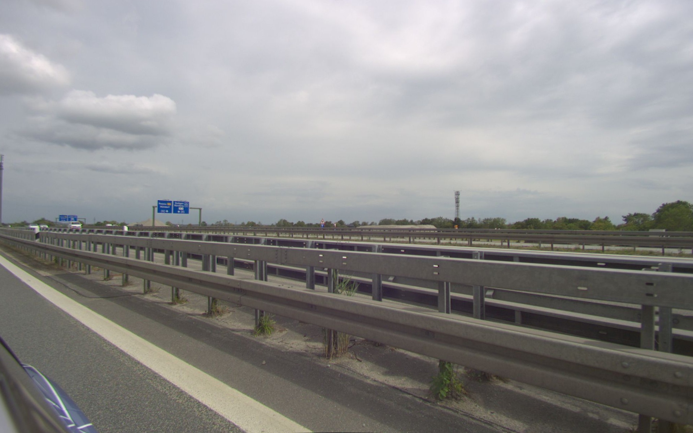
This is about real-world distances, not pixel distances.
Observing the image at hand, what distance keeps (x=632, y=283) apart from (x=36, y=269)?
1643cm

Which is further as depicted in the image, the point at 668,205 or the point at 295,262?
the point at 668,205

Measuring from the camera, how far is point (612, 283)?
2.15 meters

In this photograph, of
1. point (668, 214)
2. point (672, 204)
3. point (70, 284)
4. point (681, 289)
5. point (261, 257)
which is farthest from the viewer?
point (672, 204)

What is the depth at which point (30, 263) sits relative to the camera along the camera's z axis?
571 inches

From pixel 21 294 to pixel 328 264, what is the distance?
26.5 ft

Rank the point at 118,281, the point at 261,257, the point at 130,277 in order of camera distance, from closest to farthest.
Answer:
the point at 118,281
the point at 130,277
the point at 261,257

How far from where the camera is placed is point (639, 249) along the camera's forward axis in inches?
656

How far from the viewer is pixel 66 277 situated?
397 inches

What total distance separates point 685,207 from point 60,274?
10233 cm

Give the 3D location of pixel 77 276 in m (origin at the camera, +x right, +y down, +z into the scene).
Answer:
(-7.64, 1.71, 10.41)

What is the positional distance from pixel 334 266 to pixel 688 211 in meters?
87.7

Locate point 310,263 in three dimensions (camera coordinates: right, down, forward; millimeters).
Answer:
(-1122, 1698, 13007)

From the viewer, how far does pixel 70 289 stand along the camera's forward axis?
8351mm

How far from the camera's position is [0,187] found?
4697 centimetres

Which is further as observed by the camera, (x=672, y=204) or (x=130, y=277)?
(x=672, y=204)

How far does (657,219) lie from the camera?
78.5m

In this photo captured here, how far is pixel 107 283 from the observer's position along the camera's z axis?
9121 millimetres

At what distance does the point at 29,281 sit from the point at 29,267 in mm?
4736

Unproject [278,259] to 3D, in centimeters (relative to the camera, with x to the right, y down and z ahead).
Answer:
(-255, 175, 1477)

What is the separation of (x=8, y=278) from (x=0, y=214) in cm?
5077

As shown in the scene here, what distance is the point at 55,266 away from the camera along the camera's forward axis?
505 inches

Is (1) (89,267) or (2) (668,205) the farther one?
(2) (668,205)
